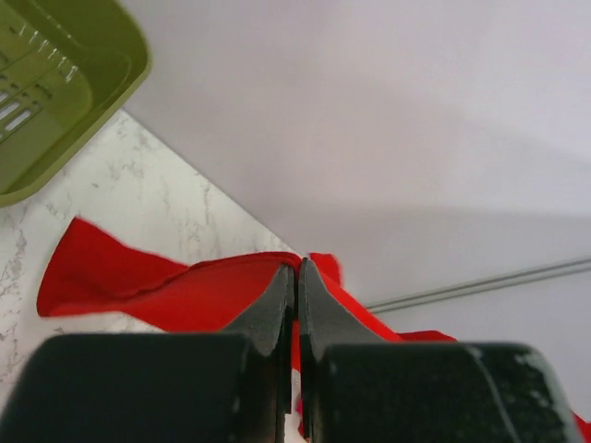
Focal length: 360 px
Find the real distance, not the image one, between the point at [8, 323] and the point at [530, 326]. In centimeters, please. approximately 103.6 cm
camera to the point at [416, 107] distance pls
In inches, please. approximately 23.9 in
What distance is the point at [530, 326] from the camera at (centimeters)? approximately 88.6 cm
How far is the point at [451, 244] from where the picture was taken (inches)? approximately 35.0 in
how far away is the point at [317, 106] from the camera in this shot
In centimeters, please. approximately 62.5 cm
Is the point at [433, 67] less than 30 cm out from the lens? nope
